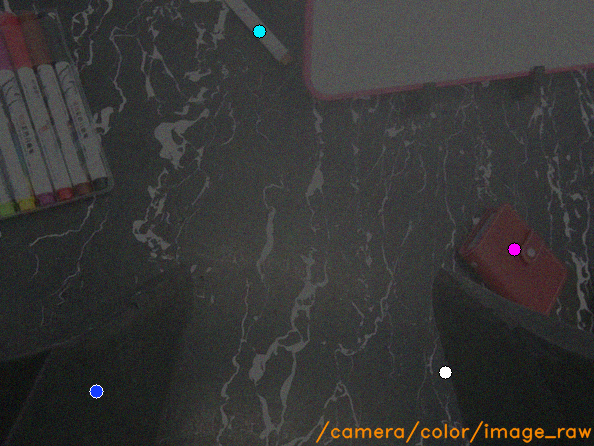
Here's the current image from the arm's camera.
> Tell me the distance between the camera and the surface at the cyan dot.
0.363 m.
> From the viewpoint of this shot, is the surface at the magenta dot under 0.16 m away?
No.
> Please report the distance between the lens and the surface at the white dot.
0.358 m.
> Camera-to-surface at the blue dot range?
0.087 m.
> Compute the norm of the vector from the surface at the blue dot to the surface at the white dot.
0.340 m.
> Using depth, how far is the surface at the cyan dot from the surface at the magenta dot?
0.317 m.
